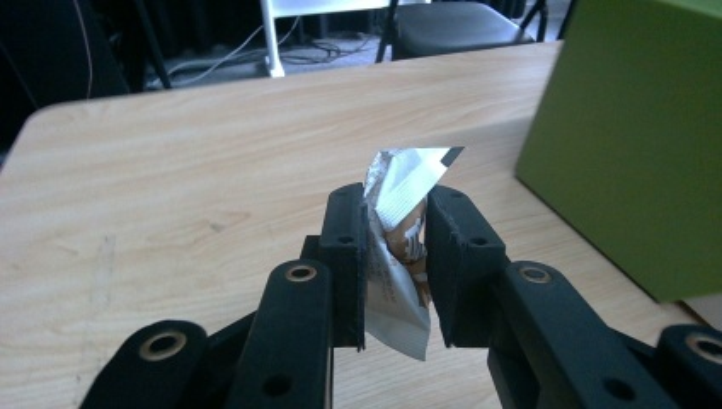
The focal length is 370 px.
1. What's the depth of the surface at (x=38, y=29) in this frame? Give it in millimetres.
1019 millimetres.
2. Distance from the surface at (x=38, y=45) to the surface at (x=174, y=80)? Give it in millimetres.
664 millimetres.
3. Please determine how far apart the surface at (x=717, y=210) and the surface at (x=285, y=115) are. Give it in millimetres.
294 millimetres.
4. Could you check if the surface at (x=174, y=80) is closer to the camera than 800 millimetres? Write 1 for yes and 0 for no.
0
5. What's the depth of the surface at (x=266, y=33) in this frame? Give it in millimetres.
1608 millimetres.
